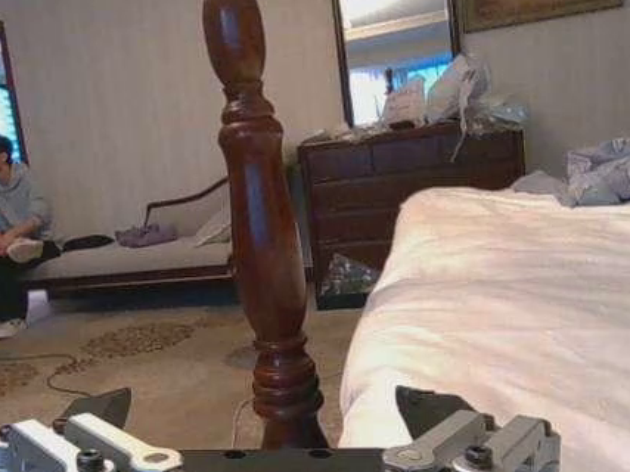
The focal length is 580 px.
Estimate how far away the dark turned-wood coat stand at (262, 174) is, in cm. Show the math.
Physical size ≈ 7.3 cm
Opposite edges: (228, 179), (282, 172)
Size in the image = sqrt((282 - 228)^2 + (179 - 172)^2) = 54 px
Distance = focal length * physical size / size in the image = 580 * 7.3 / 54 = 78.4 cm
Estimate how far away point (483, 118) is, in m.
2.865
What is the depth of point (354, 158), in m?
3.081
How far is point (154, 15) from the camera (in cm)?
372.1
